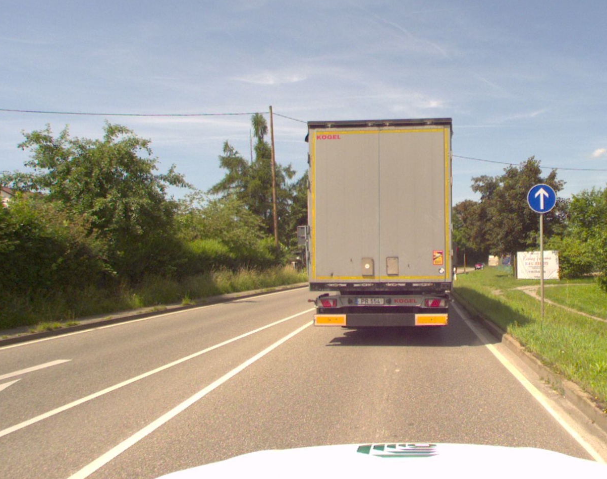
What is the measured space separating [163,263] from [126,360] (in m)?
12.0

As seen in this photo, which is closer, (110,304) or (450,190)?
(450,190)

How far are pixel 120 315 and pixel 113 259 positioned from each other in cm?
342

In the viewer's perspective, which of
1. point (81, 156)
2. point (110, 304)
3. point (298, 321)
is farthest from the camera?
point (81, 156)

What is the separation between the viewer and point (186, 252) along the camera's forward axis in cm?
2170

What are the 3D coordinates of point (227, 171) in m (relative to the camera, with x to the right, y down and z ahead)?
(-5.82, -5.50, 42.19)

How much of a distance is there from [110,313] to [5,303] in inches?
121

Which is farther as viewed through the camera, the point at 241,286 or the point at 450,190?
the point at 241,286

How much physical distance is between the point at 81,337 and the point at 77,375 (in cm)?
397

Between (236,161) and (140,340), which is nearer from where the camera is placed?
(140,340)

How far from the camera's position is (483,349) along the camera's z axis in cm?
791

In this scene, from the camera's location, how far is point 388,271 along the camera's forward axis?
8753 millimetres

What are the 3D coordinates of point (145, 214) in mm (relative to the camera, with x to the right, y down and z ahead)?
(-5149, -811, 17878)

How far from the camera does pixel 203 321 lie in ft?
43.5

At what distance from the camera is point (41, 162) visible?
59.1 ft

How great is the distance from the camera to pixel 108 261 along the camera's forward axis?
56.1 ft

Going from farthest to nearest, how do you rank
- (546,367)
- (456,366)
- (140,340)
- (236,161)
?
(236,161), (140,340), (456,366), (546,367)

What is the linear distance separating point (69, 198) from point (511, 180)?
1148 inches

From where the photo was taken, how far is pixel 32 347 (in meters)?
10.1

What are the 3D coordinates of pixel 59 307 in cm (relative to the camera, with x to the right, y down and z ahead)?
(-607, 176, 1385)

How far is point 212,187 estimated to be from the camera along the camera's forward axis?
42.7 metres

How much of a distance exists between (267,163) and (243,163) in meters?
2.82

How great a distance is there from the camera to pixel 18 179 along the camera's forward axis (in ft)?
60.4
